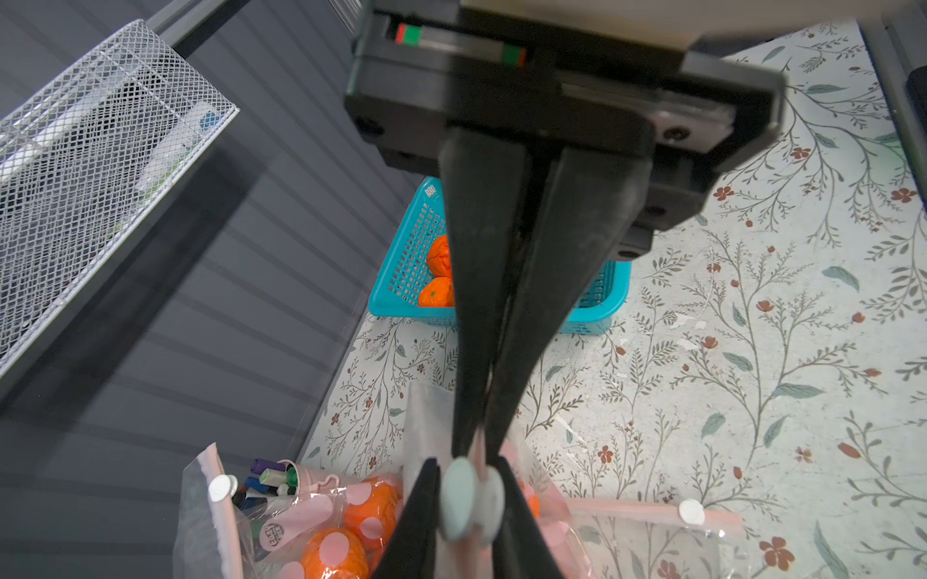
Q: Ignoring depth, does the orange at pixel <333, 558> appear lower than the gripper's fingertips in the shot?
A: yes
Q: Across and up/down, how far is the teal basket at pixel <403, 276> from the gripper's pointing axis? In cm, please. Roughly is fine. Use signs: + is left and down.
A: 10, 13
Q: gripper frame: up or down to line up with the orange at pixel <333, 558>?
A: down
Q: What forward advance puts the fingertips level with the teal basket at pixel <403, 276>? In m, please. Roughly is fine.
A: 0.41
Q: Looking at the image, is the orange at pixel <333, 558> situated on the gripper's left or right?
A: left
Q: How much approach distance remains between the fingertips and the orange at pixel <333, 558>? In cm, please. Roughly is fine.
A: 10
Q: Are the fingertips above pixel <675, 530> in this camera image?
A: yes
